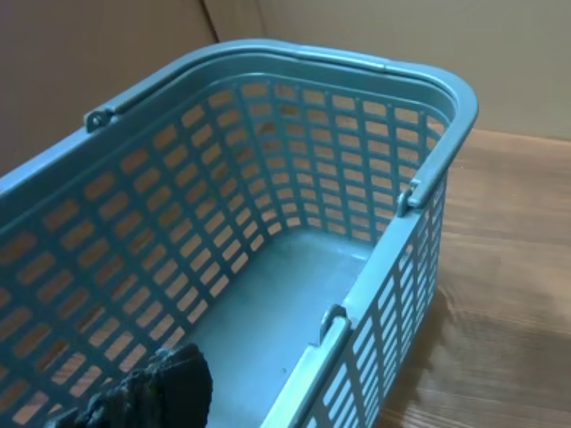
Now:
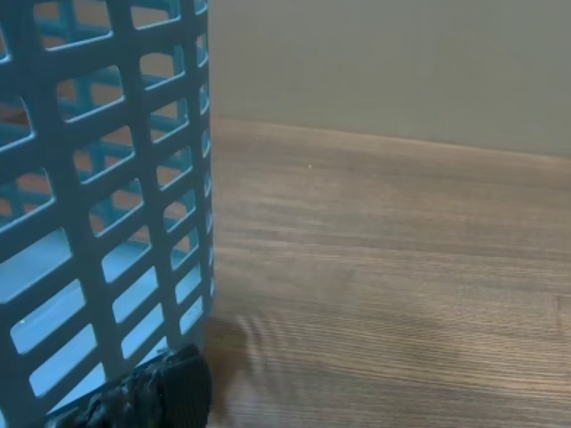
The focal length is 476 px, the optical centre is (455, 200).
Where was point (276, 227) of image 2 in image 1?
[449, 221]
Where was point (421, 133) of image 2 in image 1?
[540, 132]
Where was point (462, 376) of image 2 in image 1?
[564, 330]
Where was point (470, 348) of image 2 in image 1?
[570, 313]
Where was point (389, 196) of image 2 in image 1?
[518, 195]
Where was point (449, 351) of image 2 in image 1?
[557, 314]
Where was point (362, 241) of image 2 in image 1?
[503, 234]
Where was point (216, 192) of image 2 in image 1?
hidden
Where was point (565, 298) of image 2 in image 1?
out of view
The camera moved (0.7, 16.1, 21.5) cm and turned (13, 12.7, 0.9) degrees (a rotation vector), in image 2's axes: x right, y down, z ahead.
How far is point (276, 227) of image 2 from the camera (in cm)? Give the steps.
Same point in image 1: (449, 221)
Lens distortion: small
Without the rotation = (449, 221) rotated by (-13, -12.7, -0.9) degrees = (340, 336)
Disparity in y = 336 - 227 = 109 px
Pixels from centre = 336 - 200 = 136 px
Depth = (focal length * move down - pixels from centre * move ahead) / disparity = (476 * 16.1 - 136 * 21.5) / 109 = (7663.6 - 2924) / 109 = 4739.6 / 109 = 43.5 cm
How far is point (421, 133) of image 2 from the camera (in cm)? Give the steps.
Same point in image 1: (540, 132)
Lens distortion: small
Without the rotation = (540, 132) rotated by (-13, -12.7, -0.9) degrees = (433, 241)
Disparity in y = 241 - 133 = 108 px
Pixels from centre = 241 - 200 = 41 px
Depth = (focal length * move down - pixels from centre * move ahead) / disparity = (476 * 16.1 - 41 * 21.5) / 108 = (7663.6 - 881.5) / 108 = 6782.1 / 108 = 62.8 cm
